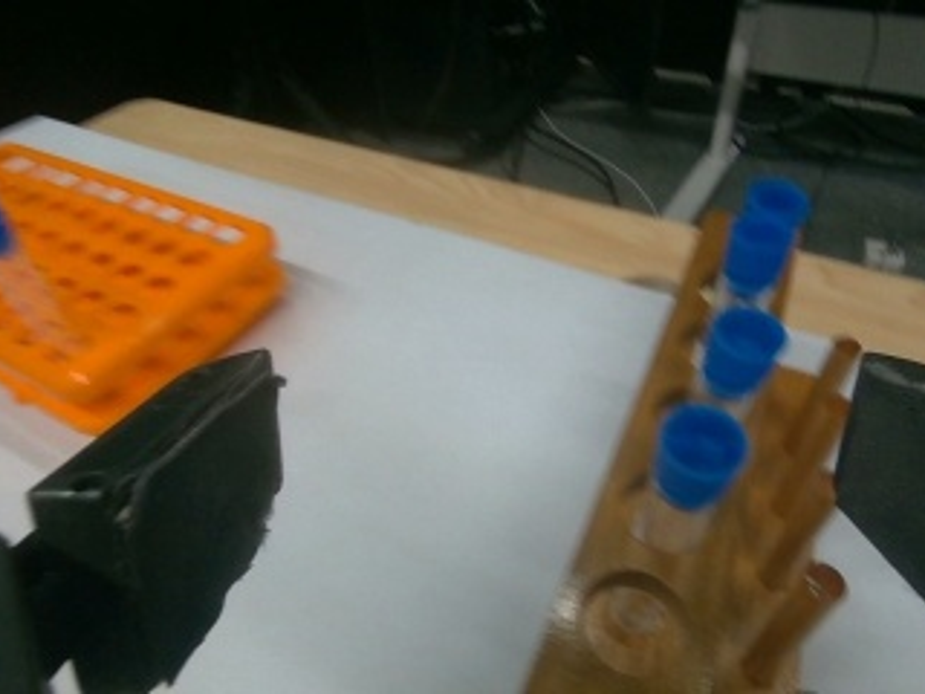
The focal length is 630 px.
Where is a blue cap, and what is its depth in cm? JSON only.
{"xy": [700, 452], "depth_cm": 12.4}
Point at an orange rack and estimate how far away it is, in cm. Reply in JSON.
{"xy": [160, 270], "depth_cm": 29.7}
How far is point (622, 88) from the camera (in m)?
1.680
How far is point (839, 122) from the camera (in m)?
1.774
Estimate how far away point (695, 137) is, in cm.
176.6
